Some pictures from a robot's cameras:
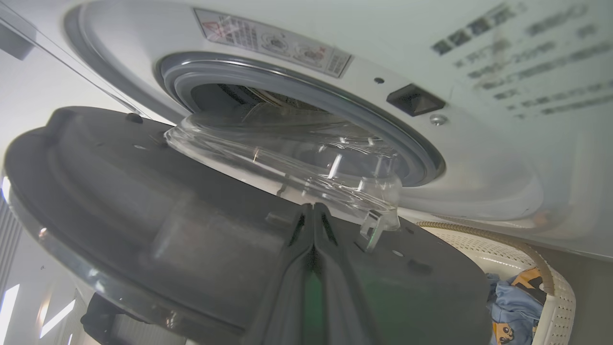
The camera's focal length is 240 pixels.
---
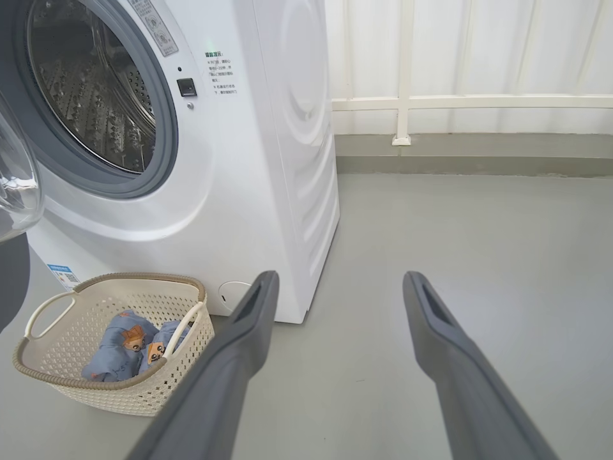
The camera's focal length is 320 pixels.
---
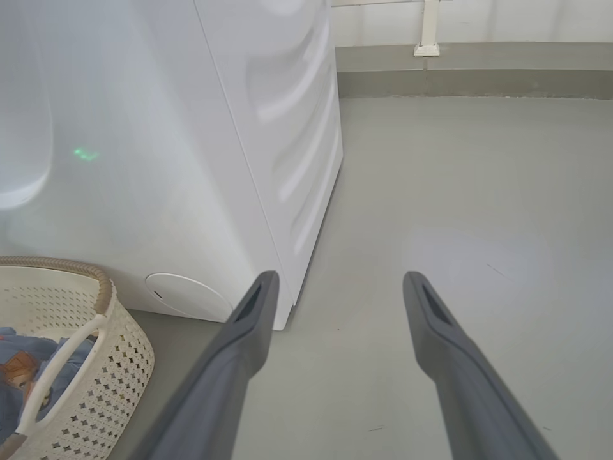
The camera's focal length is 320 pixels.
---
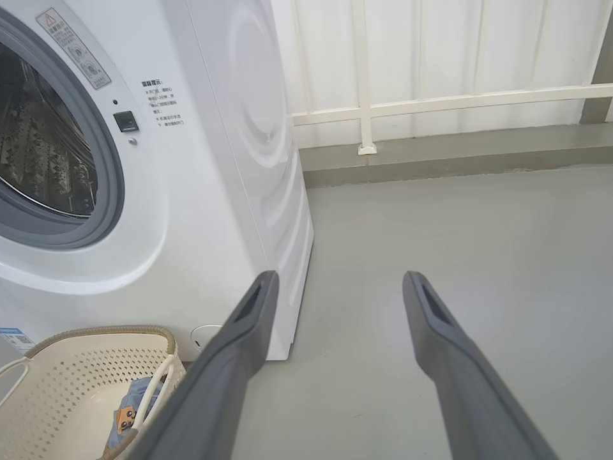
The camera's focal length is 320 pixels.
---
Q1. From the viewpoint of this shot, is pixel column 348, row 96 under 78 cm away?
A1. No.

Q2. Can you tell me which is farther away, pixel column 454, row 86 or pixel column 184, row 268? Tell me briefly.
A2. Pixel column 454, row 86, by depth.

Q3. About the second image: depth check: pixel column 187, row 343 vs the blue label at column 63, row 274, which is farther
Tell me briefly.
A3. Probably the blue label at column 63, row 274.

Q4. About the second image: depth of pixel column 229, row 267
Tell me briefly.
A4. 56.9 cm or so.

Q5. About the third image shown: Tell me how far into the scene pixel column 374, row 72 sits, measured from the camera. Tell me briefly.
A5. Roughly 83.7 cm.

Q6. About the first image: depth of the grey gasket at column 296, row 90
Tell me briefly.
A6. Around 15.3 cm.

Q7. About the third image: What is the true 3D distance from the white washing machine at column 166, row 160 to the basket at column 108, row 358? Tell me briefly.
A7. My estimate is 22.6 cm.

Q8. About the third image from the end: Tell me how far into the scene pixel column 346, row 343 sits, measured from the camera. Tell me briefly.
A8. It's roughly 59.2 cm from the lens.

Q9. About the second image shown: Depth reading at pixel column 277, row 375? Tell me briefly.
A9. About 56.0 cm.

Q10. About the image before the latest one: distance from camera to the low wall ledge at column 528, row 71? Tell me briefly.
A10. The camera is 73.4 cm from the low wall ledge at column 528, row 71.

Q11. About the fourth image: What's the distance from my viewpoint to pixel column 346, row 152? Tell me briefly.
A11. 121.8 cm, roughly.

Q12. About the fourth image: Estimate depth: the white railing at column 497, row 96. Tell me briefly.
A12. It's 100.9 cm away.

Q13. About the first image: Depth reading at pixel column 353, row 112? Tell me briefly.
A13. It's roughly 15.3 cm from the lens.

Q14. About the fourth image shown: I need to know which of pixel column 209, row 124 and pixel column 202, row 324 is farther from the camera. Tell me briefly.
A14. Pixel column 202, row 324 lies farther out.

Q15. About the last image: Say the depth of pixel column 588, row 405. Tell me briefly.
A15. It's 42.3 cm away.

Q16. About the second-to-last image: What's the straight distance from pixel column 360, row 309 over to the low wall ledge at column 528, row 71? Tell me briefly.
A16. Straight line: 75.9 cm.

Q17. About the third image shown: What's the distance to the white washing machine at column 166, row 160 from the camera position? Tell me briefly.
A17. 22.7 cm.

